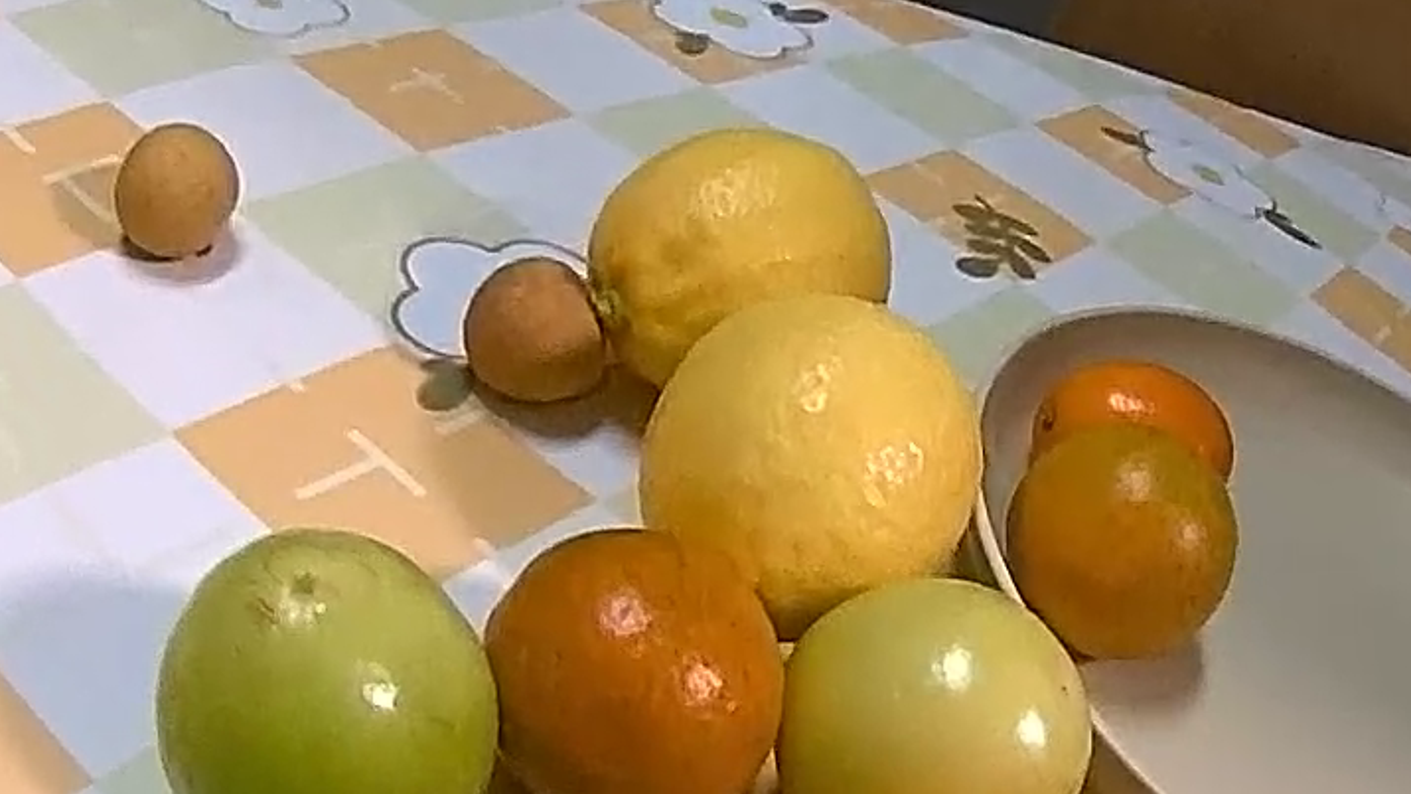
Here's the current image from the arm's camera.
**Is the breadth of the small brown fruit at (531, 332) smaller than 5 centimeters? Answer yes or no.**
yes

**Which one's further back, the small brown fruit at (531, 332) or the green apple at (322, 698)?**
the small brown fruit

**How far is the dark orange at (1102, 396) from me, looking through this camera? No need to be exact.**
approx. 30 centimeters

